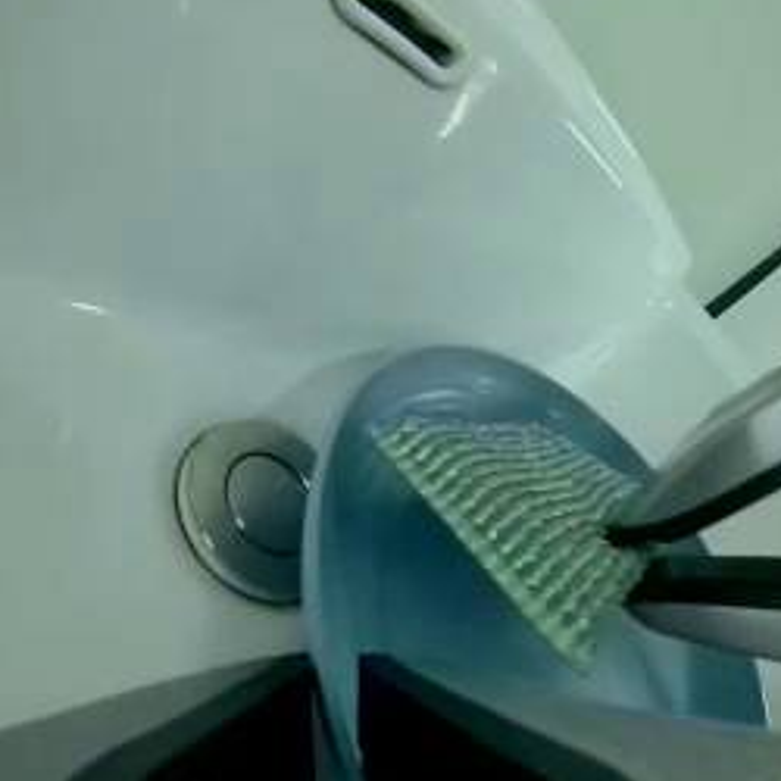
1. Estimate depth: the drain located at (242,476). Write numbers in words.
Thirteen centimetres
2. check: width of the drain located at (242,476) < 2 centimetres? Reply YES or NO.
NO
